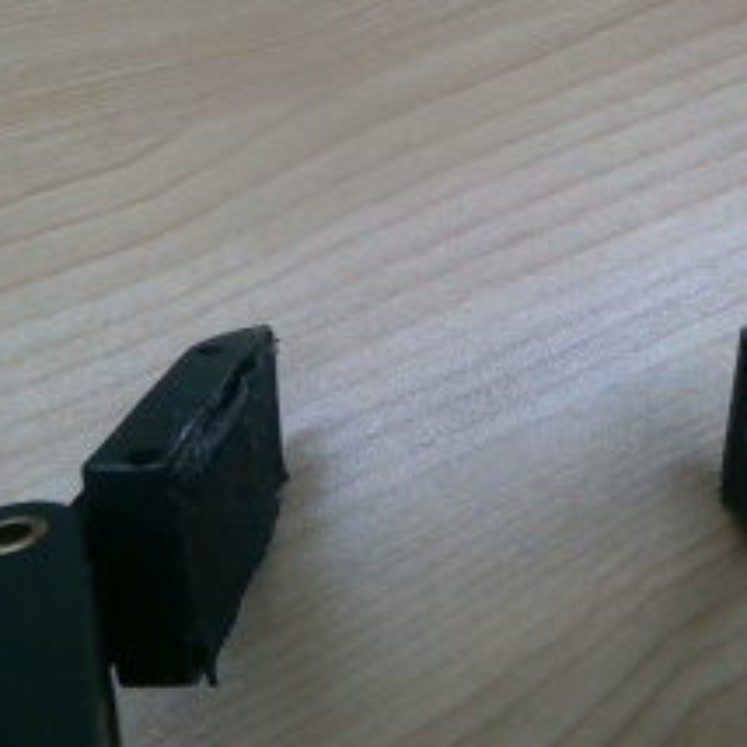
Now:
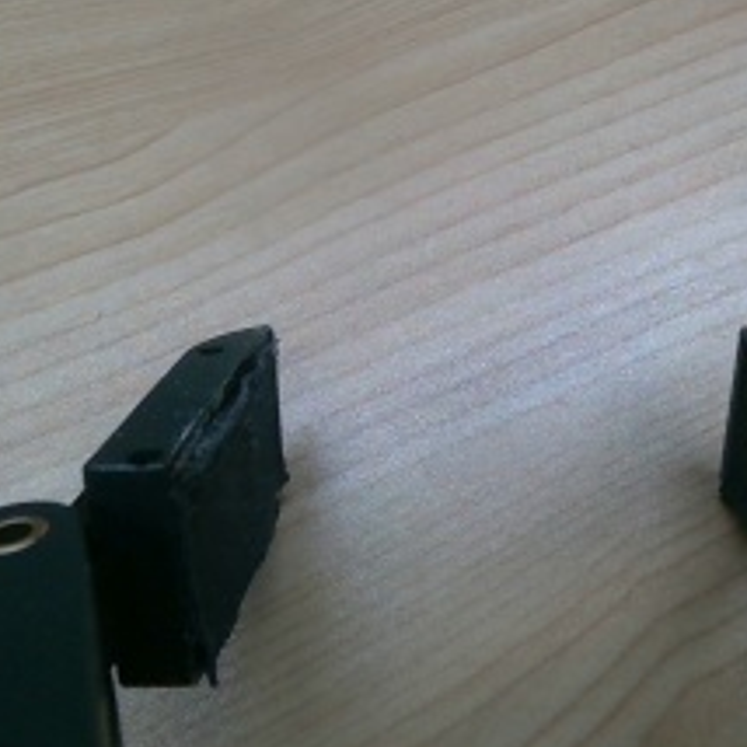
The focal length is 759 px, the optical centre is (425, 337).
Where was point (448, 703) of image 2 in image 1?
[459, 717]
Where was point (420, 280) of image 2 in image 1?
[430, 288]
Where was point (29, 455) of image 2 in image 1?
[37, 463]
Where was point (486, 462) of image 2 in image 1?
[497, 472]
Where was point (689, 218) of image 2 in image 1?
[700, 226]
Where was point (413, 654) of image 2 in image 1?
[424, 667]
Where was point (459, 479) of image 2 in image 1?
[469, 490]
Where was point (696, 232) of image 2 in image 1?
[707, 240]
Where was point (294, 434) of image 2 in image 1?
[301, 442]
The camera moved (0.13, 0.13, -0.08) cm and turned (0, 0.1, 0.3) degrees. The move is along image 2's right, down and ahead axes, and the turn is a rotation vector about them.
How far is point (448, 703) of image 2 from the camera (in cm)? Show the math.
Same point in image 1: (459, 717)
Lens distortion: small
Without the rotation = (459, 717) rotated by (0, -0.1, -0.3) degrees = (460, 717)
Parallax in y = 717 - 703 = 14 px
Pixels from centre = 717 - 337 = 380 px
Depth = (focal length * move down - pixels from centre * move ahead) / parallax = (759 * 0.13 - 380 * (-0.08)) / 14 = (98.67 - (-30.4)) / 14 = 129.07 / 14 = 9.2 cm
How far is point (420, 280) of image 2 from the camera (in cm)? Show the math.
Same point in image 1: (430, 288)
Lens distortion: small
Without the rotation = (430, 288) rotated by (0, -0.1, -0.3) degrees = (428, 288)
Parallax in x = 428 - 420 = 8 px, too small to triangulate
Depth by eye ~ 12.2 cm
